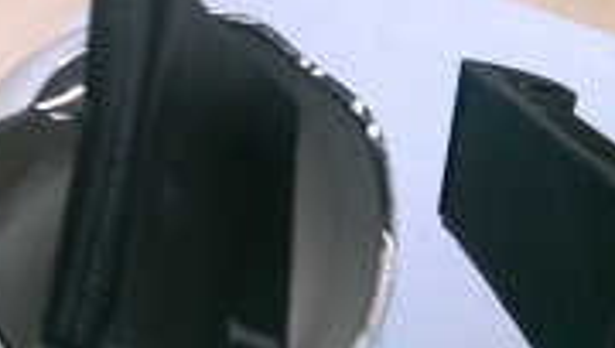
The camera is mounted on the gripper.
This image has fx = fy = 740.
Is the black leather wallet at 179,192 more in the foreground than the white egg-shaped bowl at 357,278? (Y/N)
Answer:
Y.
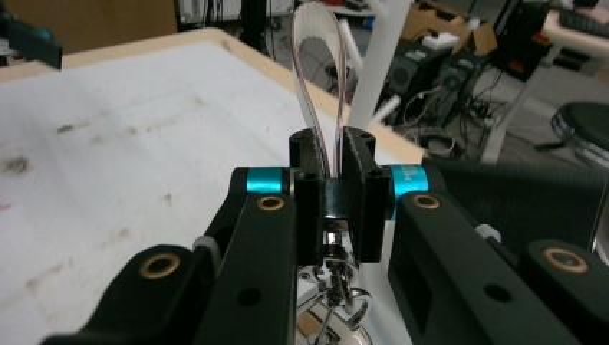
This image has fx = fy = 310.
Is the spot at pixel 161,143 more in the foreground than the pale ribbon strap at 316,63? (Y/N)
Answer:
Y.
